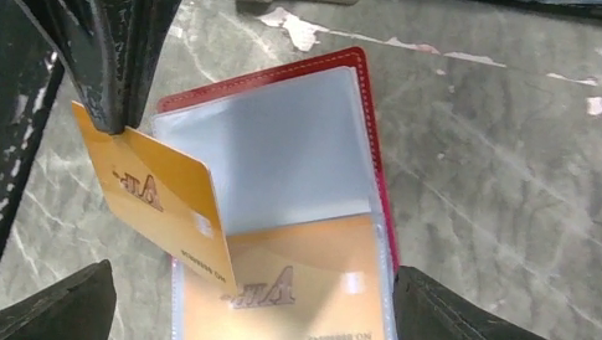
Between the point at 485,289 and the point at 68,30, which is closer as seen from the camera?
the point at 68,30

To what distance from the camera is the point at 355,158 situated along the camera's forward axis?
225 mm

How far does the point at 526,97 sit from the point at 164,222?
152 millimetres

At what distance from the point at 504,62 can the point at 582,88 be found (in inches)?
1.23

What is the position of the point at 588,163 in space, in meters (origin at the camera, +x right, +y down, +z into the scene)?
(0.111, -0.002, 0.214)

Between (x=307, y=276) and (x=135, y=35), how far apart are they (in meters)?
0.117

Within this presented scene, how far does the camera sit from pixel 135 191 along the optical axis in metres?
0.194

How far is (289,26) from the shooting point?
260 millimetres

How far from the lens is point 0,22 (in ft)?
1.027

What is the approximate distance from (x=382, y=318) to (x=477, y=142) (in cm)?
8.2

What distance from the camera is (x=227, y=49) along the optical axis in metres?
0.268

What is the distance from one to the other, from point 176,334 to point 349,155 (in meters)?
0.106

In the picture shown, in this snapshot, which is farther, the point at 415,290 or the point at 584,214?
the point at 584,214

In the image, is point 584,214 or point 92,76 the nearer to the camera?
point 92,76

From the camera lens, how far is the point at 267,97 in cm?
23.2

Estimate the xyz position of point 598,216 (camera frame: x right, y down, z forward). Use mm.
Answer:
(113, 18, 209)

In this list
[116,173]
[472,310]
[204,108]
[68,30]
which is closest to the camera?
[472,310]

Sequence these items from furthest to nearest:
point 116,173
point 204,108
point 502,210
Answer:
1. point 204,108
2. point 502,210
3. point 116,173

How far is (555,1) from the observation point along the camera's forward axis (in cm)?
22.3

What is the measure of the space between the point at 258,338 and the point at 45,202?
0.147m

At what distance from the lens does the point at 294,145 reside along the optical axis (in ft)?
0.756

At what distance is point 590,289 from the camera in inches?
8.05

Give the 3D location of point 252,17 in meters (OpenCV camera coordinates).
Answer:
(-0.024, -0.073, 0.267)
